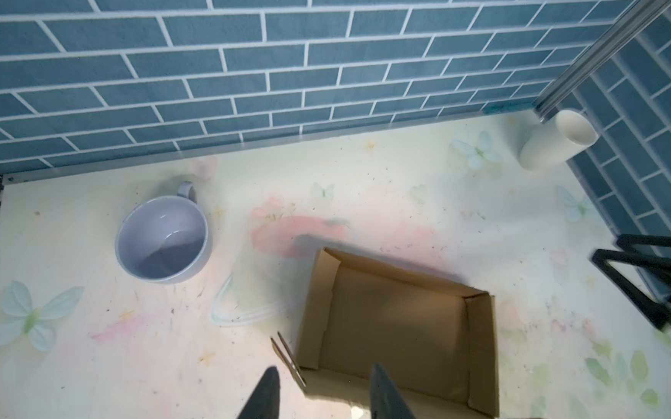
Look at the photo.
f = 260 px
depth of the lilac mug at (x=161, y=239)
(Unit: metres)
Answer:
I'd estimate 0.413 m.
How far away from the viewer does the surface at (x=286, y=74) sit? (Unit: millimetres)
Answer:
It's 431 mm away.
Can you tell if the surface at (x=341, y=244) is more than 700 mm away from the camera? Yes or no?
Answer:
No.
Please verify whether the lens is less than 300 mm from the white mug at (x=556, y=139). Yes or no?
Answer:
No.
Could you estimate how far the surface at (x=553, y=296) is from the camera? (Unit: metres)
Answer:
The surface at (x=553, y=296) sits about 0.499 m away.
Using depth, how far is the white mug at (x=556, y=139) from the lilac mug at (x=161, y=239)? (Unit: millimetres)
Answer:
About 759 mm apart.
